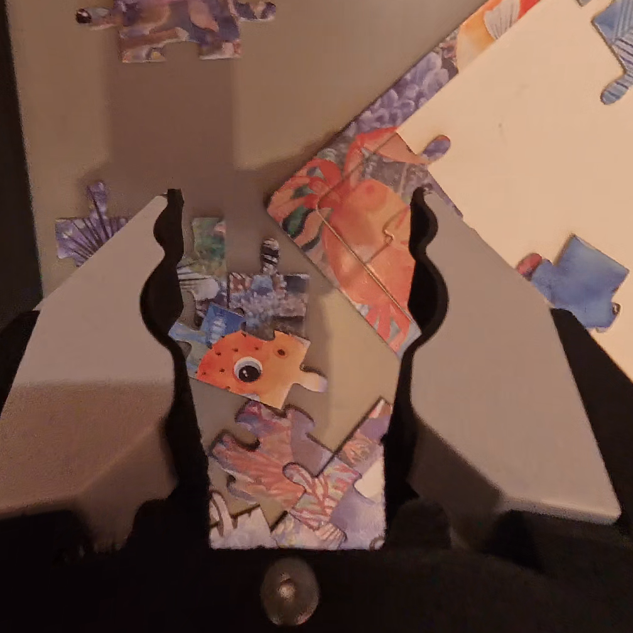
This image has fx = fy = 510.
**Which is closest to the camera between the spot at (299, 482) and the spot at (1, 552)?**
spot at (1, 552)

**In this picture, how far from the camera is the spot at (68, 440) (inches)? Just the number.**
2.7

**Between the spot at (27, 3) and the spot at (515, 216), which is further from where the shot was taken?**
spot at (515, 216)

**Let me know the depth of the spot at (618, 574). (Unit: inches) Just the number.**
2.4

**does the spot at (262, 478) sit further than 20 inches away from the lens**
No

